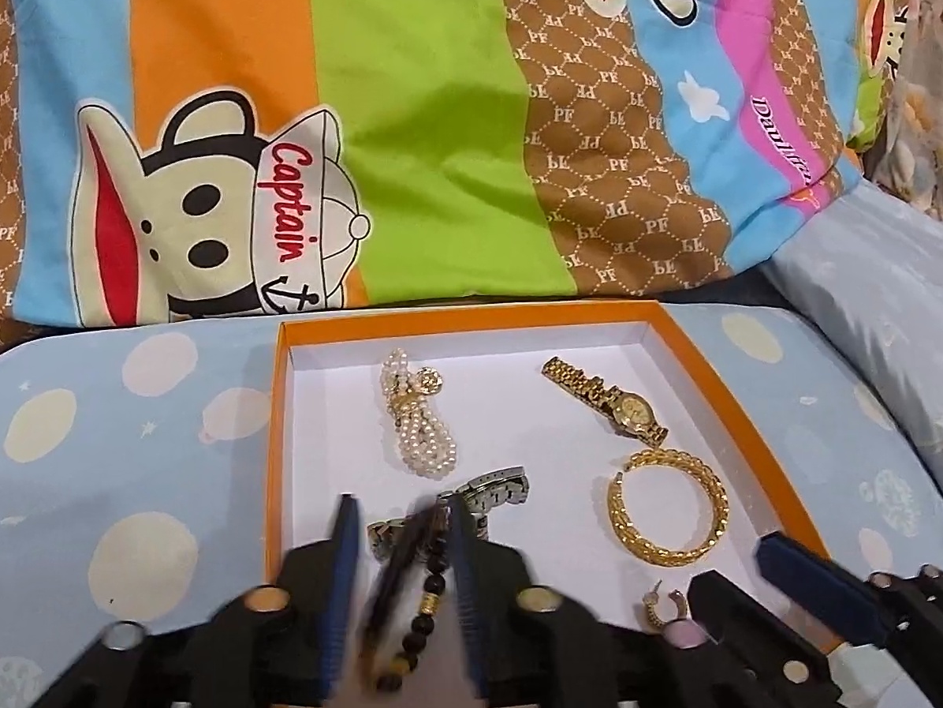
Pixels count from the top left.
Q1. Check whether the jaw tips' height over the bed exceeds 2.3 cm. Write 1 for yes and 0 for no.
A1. 1

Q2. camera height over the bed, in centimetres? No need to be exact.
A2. It's 17 cm up.

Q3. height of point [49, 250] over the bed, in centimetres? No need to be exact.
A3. Its height is 4 cm.

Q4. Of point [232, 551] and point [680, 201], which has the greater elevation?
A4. Point [680, 201] is higher.

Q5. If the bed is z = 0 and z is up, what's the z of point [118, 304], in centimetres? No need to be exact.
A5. It's 0 cm up.

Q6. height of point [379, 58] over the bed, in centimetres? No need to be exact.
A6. It's 13 cm up.

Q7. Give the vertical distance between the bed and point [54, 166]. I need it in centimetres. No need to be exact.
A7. It's 9 cm up.

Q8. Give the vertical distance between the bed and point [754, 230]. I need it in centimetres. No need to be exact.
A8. It's 4 cm up.

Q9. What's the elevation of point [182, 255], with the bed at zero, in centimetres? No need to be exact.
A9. Its height is 3 cm.

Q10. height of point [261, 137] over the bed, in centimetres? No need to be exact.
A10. Its height is 8 cm.

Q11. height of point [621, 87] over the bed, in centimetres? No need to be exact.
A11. It's 12 cm up.

